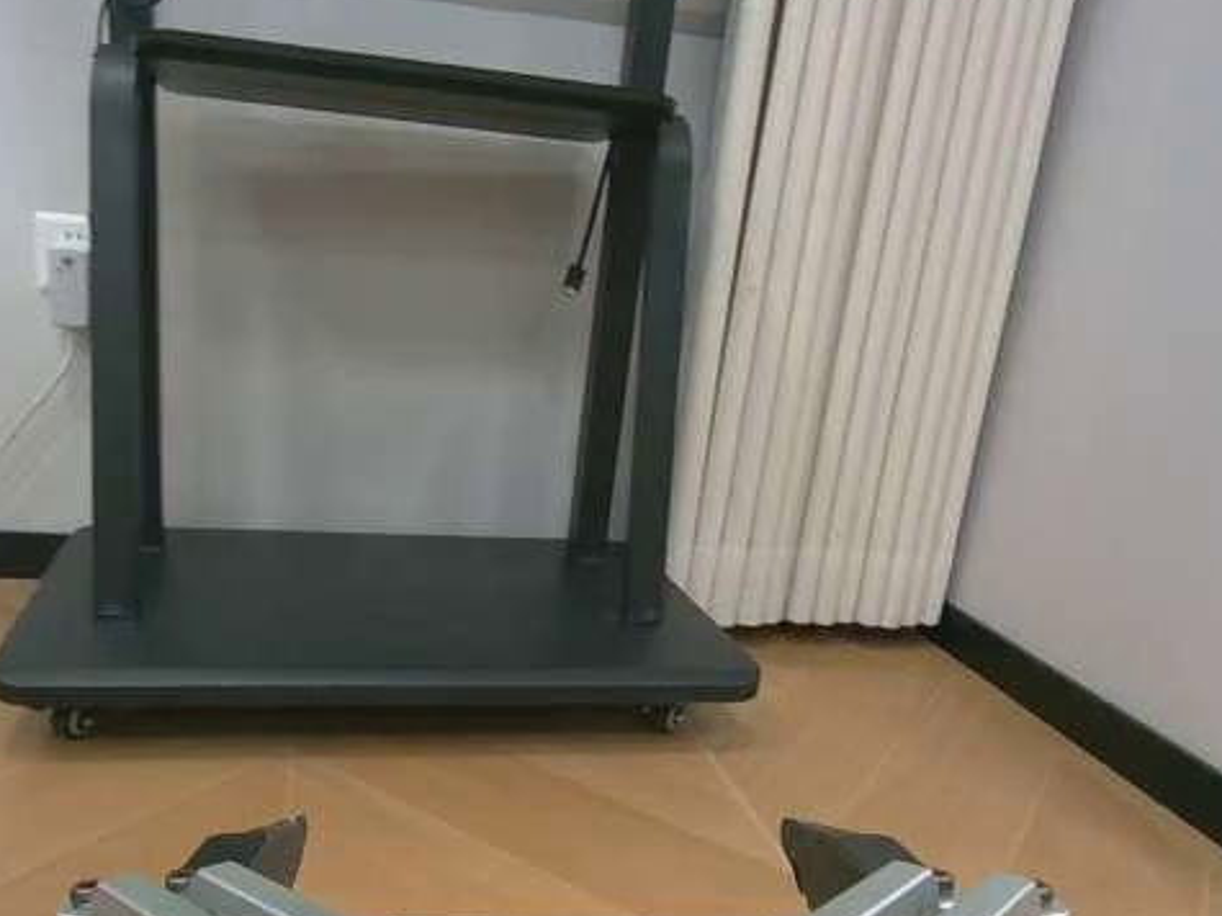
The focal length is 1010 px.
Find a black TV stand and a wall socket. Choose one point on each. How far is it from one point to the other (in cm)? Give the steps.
Black TV stand: at (145, 613), depth ≈ 97.1 cm
Wall socket: at (65, 232), depth ≈ 112.9 cm
Gap in the image plane ≈ 45.3 cm
Depth gap = 112.9 - 97.1 = 15.8 cm
Straight-line distance = √(gap in the image plane² + depth gap²) = √(45.3² + 15.8²) = 48.0 cm
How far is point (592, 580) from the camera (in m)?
1.18
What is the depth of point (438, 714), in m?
1.01
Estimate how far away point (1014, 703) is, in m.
1.19
